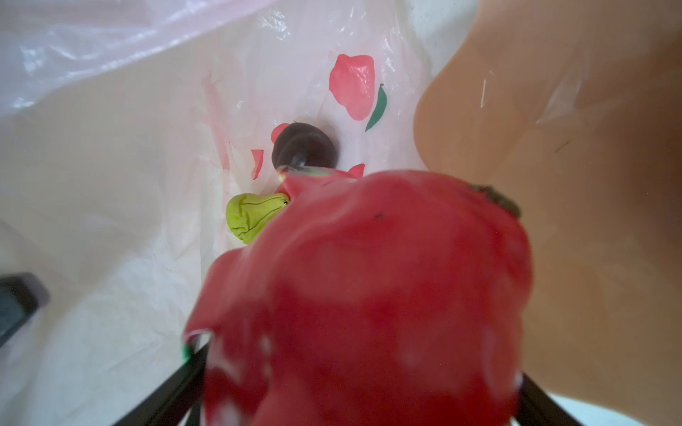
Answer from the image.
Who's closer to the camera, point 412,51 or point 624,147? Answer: Point 624,147 is nearer the lens.
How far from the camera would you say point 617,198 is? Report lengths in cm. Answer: The camera is 11.4 cm from point 617,198.
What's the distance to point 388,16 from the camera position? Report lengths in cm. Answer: The camera is 18.7 cm from point 388,16.
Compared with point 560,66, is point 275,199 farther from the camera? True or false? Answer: true
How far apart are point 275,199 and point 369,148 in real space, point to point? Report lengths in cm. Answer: Straight line: 14.8 cm.
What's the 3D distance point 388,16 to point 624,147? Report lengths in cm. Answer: Best guess: 16.8 cm.
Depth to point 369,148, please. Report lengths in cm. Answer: It's about 21.1 cm away.
